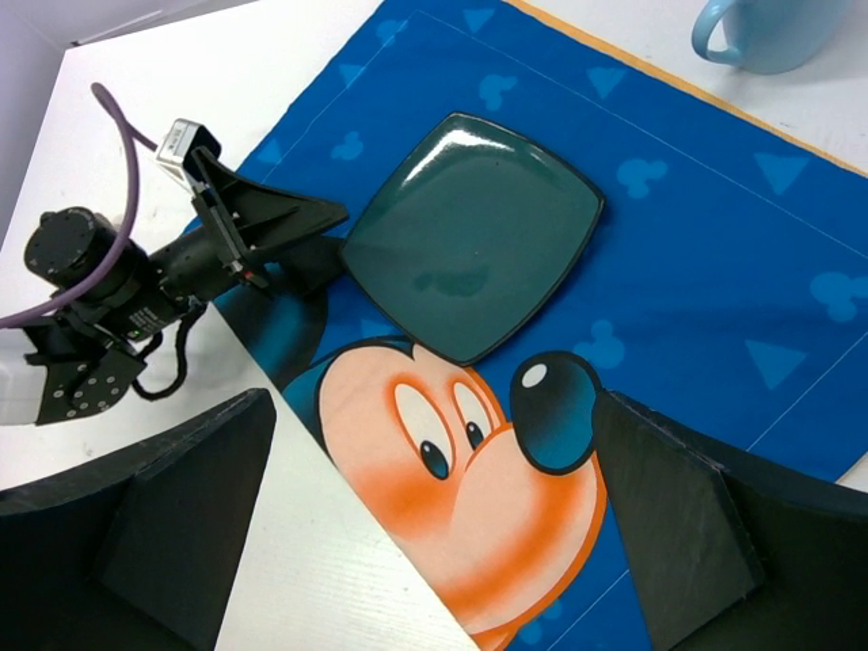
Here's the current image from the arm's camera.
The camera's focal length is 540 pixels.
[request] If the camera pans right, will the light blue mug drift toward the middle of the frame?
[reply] Yes.
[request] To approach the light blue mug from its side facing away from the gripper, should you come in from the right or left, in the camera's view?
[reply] Right.
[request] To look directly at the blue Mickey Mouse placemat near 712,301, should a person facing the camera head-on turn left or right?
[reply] Left.
